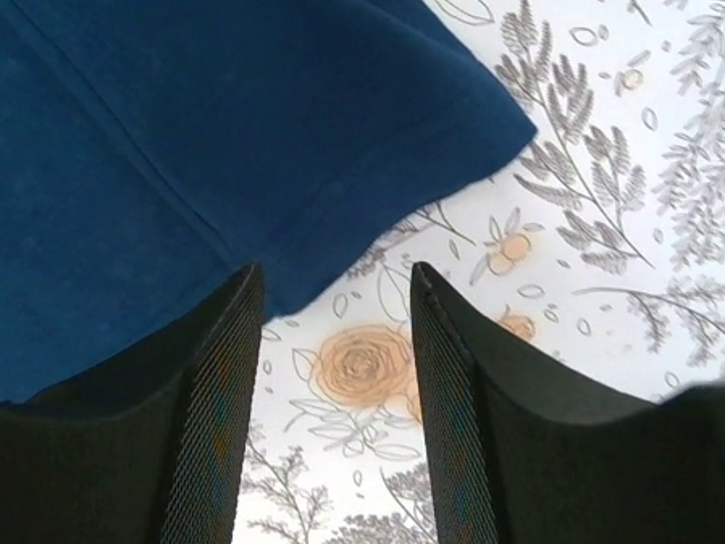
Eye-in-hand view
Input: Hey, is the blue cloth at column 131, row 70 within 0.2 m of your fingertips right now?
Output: Yes
